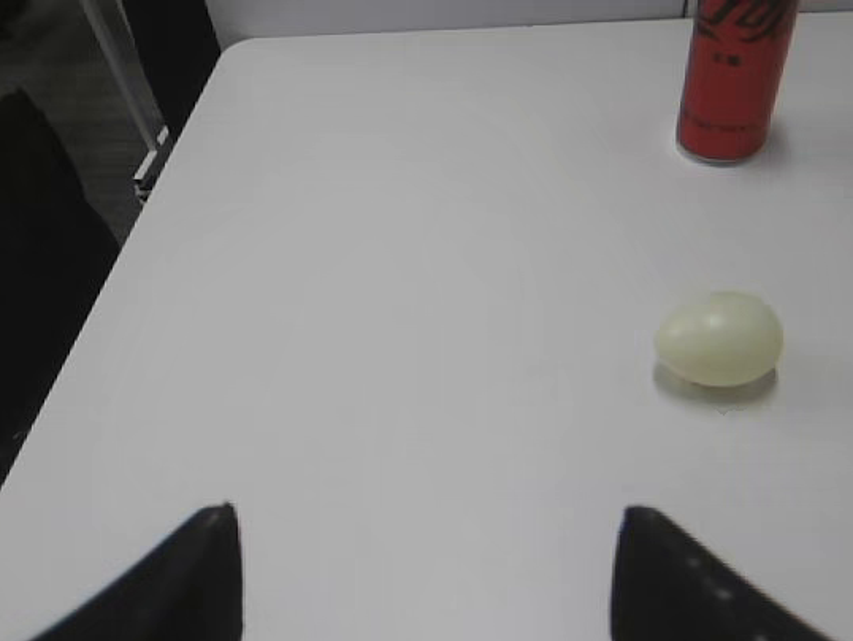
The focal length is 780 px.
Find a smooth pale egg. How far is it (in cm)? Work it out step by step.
Location: (719, 337)
Edges: (719, 292), (719, 386)
Apparent size = 386 - 292 = 94 px
Actual size ≈ 4.4 cm
Depth = focal length · actual size / apparent size = 780 · 4.4 / 94 = 36.5 cm
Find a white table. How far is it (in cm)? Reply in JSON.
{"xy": [374, 240], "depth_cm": 48.3}
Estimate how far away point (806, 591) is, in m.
0.33
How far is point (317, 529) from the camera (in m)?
0.36
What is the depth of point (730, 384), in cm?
36.9
